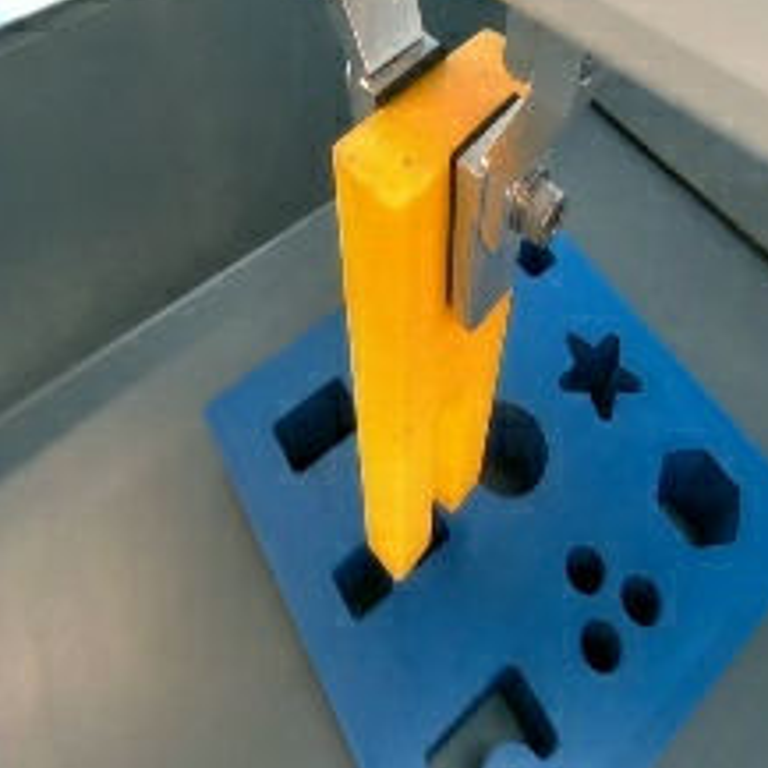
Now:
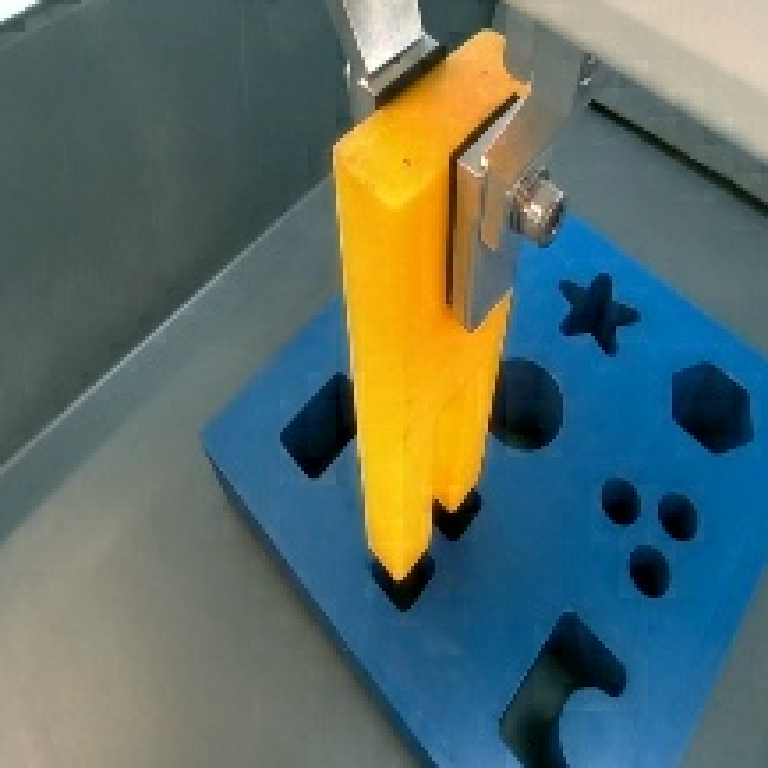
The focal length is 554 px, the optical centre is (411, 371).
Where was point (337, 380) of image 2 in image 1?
[335, 384]
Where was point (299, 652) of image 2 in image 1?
[267, 629]
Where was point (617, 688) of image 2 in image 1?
[546, 751]
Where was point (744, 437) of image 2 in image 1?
[727, 536]
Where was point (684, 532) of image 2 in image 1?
[644, 617]
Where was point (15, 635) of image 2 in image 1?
[28, 546]
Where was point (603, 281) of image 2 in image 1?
[612, 343]
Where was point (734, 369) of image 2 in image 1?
[730, 463]
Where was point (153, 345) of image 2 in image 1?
[184, 308]
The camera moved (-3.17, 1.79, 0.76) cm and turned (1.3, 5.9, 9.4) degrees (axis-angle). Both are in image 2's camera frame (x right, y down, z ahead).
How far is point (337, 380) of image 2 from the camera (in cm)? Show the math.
Same point in image 1: (335, 384)
Lens distortion: small
Without the rotation = (335, 384) rotated by (-1.3, -5.9, -9.4) degrees = (280, 414)
Shift in x = 280 - 337 = -57 px
Pixels from centre = 280 - 411 = -131 px
Depth = (focal length * move right - pixels from centre * move ahead) / shift = (554 * (-3.17) - (-131) * 0.76) / (-57) = (-1756.18 - (-99.56)) / (-57) = -1656.62 / (-57) = 29.1 cm
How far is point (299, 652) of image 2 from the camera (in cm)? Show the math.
Same point in image 1: (267, 629)
Lens distortion: small, but non-square pixels can throw off triangulation
Depth by eye ≈ 27.4 cm
